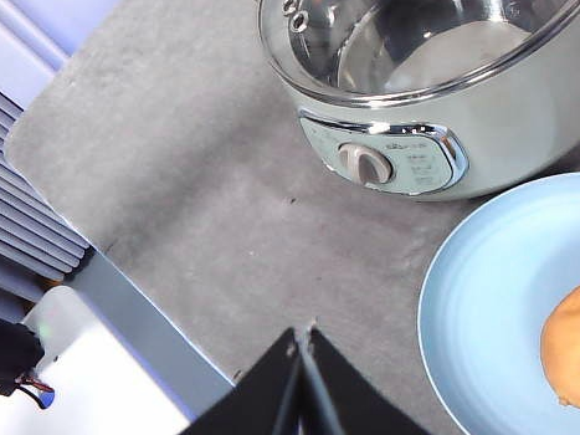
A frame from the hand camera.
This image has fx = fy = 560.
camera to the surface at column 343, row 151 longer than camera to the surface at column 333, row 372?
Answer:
Yes.
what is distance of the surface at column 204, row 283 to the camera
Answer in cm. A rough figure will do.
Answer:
That's 50 cm.
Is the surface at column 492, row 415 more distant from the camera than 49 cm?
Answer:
No.
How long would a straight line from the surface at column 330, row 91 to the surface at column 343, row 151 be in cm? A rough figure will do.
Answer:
Just about 4 cm.
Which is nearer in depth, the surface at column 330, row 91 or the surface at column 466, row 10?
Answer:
Should be the surface at column 330, row 91.
